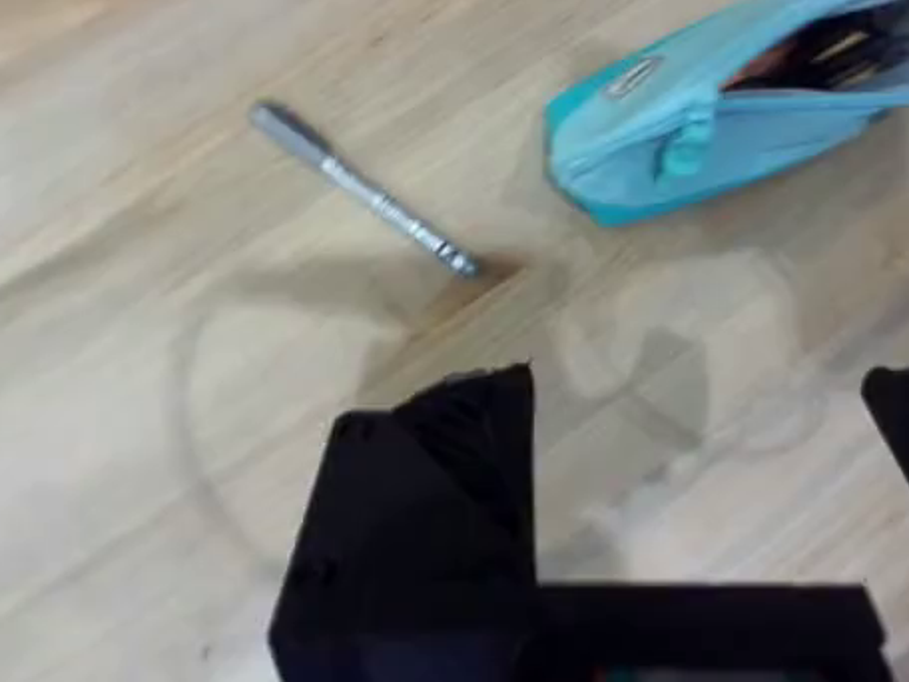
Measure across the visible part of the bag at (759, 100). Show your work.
Real size ≈ 8.5 cm
Edge pixels: (724, 10), (785, 166)
Apparent size = √((785 - 724)² + (166 - 10)²) = 168 px
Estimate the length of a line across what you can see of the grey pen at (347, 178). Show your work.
Real size ≈ 14.0 cm
Edge pixels: (255, 104), (470, 276)
Apparent size = √((470 - 255)² + (276 - 104)²) = 275 px
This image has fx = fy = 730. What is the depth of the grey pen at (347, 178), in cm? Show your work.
Depth = focal length × real size / apparent size = 730 × 14.0 / 275 = 37.2 cm
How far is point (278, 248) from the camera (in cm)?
38.1
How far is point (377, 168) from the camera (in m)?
0.391
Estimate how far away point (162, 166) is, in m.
0.372
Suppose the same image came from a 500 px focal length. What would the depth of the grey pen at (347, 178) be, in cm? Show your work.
Depth = focal length × real size / apparent size = 500 × 14.0 / 275 = 25.5 cm
